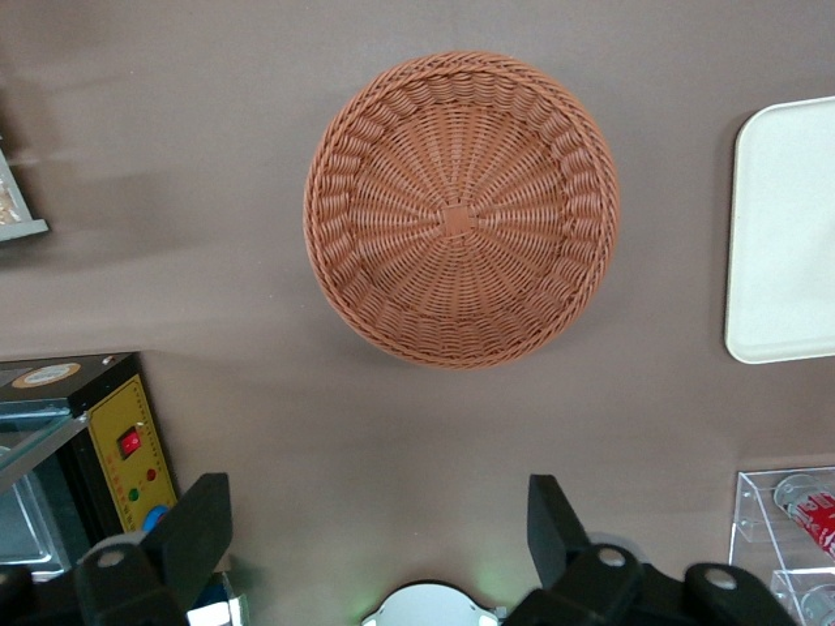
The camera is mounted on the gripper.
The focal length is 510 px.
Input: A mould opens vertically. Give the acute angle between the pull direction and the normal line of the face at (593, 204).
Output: 63 degrees.
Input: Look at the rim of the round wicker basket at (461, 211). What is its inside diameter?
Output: 27.4 cm.
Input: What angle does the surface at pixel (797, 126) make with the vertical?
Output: 90 degrees.
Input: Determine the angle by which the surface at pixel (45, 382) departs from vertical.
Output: 0 degrees.
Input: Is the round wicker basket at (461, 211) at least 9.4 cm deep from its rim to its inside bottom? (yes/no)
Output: No.
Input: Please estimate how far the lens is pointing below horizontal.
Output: 72 degrees.
